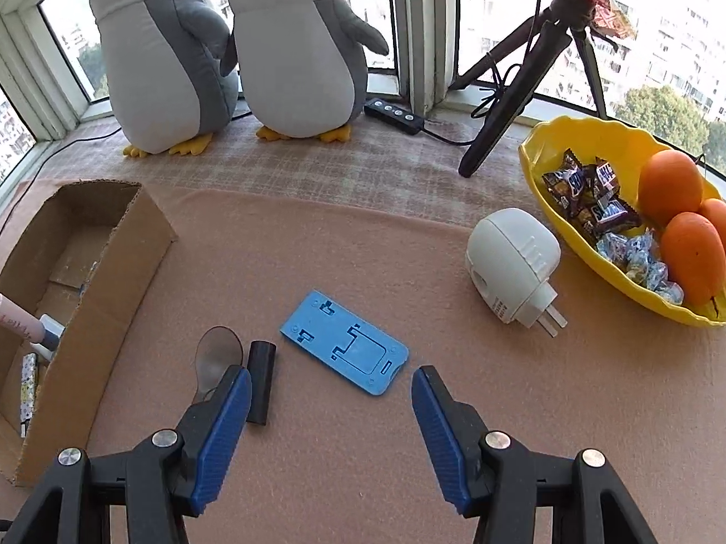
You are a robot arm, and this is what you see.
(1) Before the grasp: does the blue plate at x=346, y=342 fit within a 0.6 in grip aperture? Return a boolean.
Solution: false
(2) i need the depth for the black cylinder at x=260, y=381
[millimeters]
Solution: 197 mm
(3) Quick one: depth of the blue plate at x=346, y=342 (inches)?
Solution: 8.3 in
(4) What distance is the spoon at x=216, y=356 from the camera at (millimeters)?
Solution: 214 mm
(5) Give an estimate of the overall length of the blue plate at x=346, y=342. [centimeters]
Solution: 7.7 cm
